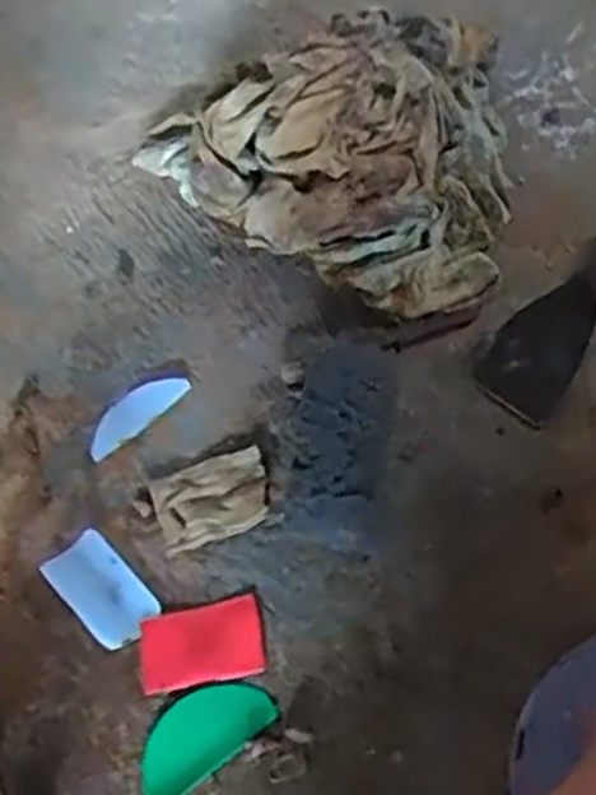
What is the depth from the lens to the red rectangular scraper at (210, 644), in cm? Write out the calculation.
Opposite edges: (139, 657), (263, 631)
Real size across the line of sight ~ 7.8 cm
Size in pixels = sqrt((263 - 139)**2 + (657 - 631)**2) = 127 px
Focal length ~ 930 px
Distance from the camera = focal length * real size / size in pixels = 930 * 7.8 / 127 = 57.1 cm
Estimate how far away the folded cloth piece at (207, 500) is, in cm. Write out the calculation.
Opposite edges: (154, 517), (268, 479)
Real size across the line of sight ~ 7.9 cm
Size in pixels = sqrt((268 - 154)**2 + (517 - 479)**2) = 120 px
Distance from the camera = focal length * real size / size in pixels = 930 * 7.9 / 120 = 61.2 cm
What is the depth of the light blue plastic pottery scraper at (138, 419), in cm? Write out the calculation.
Opposite edges: (90, 452), (186, 377)
Real size across the line of sight ~ 8.4 cm
Size in pixels = sqrt((186 - 90)**2 + (452 - 377)**2) = 122 px
Distance from the camera = focal length * real size / size in pixels = 930 * 8.4 / 122 = 64.0 cm
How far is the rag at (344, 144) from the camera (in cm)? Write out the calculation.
Opposite edges: (132, 163), (503, 163)
Real size across the line of sight ~ 27.8 cm
Size in pixels = 503 - 132 = 371 px
Distance from the camera = focal length * real size / size in pixels = 930 * 27.8 / 371 = 69.7 cm
